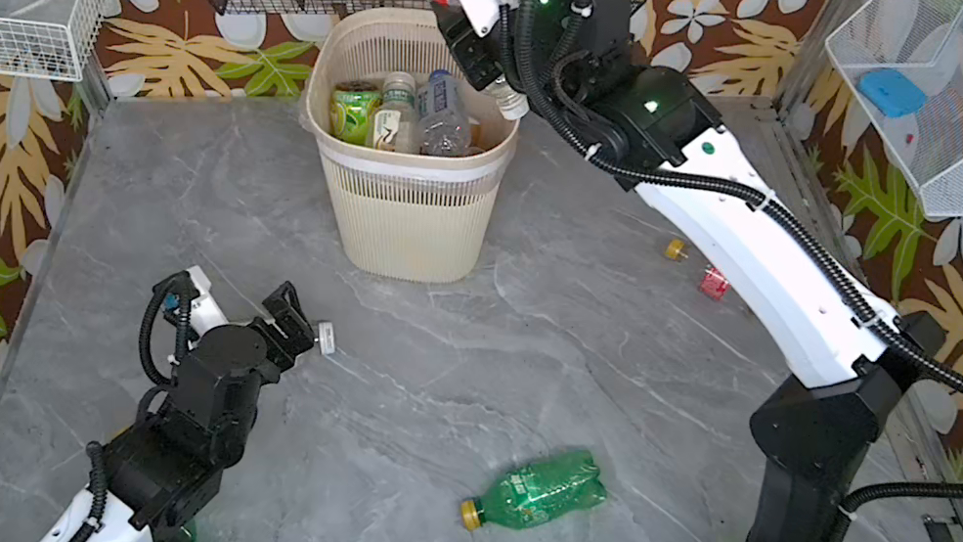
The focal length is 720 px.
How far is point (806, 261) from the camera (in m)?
0.47
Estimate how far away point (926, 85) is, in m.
0.89
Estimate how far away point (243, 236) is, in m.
1.07
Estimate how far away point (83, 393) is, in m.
0.91
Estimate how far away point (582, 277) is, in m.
1.02
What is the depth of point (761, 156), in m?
1.17
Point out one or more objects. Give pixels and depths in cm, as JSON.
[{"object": "blue object in basket", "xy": [889, 90], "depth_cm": 87.4}]
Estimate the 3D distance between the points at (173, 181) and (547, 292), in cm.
59.7
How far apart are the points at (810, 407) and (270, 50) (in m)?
0.94
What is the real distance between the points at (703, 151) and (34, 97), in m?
0.95
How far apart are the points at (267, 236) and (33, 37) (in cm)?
42.0
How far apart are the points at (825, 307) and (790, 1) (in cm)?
79.3
